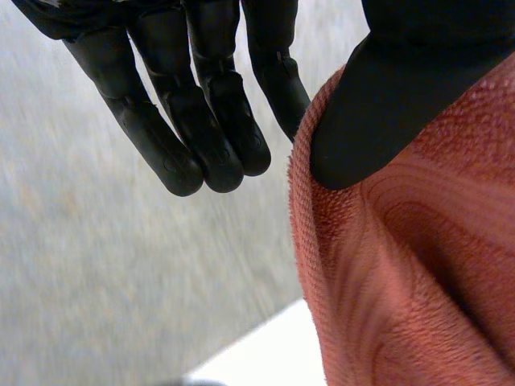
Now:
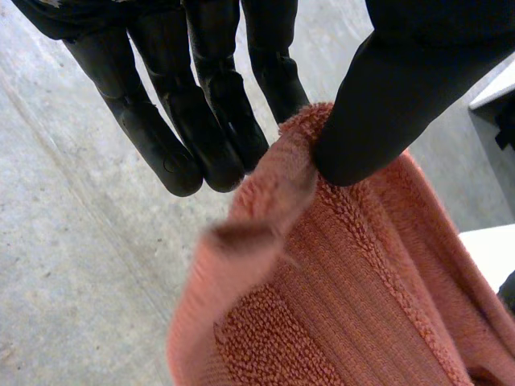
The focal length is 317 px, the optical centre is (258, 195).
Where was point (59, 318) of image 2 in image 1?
[118, 182]
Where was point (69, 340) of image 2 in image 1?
[125, 206]
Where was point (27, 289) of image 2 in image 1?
[94, 147]
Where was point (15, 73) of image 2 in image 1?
out of view
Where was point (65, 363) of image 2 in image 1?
[119, 226]
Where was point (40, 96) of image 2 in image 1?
out of view
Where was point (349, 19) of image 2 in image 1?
out of view
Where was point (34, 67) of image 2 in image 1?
out of view
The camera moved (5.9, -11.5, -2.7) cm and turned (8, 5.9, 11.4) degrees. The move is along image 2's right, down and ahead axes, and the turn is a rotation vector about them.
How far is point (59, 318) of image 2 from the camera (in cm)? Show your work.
Match in image 1: (118, 182)
Lens distortion: small
With the camera's turn undone = (118, 182) rotated by (-8, -5.9, -11.4) degrees = (80, 260)
Parallax in y = 260 - 318 = -58 px
Pixels from centre = 260 - 195 = 65 px
Depth = (focal length · move down - pixels from centre · move ahead) / parallax = (317 · (-11.5) - 65 · (-2.7)) / (-58) = (-3645.5 - (-175.5)) / (-58) = -3470 / (-58) = 59.8 cm
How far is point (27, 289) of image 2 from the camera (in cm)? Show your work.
Match in image 1: (94, 147)
Lens distortion: small
With the camera's turn undone = (94, 147) rotated by (-8, -5.9, -11.4) degrees = (49, 228)
Parallax in y = 228 - 289 = -61 px
Pixels from centre = 228 - 195 = 33 px
Depth = (focal length · move down - pixels from centre · move ahead) / parallax = (317 · (-11.5) - 33 · (-2.7)) / (-61) = (-3645.5 - (-89.1)) / (-61) = -3556.4 / (-61) = 58.3 cm
